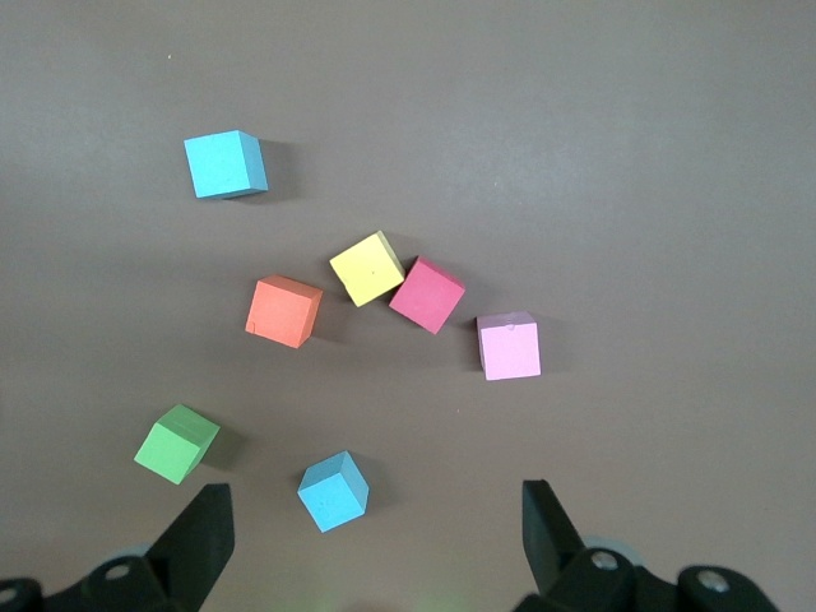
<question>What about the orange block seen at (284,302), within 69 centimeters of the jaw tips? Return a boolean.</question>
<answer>true</answer>
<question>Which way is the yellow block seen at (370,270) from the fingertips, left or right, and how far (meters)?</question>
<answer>left: 0.028 meters</answer>
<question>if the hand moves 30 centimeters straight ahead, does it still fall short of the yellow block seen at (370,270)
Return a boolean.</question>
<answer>true</answer>
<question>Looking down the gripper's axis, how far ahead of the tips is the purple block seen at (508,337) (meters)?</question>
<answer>0.364 meters</answer>
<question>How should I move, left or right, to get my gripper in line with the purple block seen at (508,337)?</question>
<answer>right</answer>
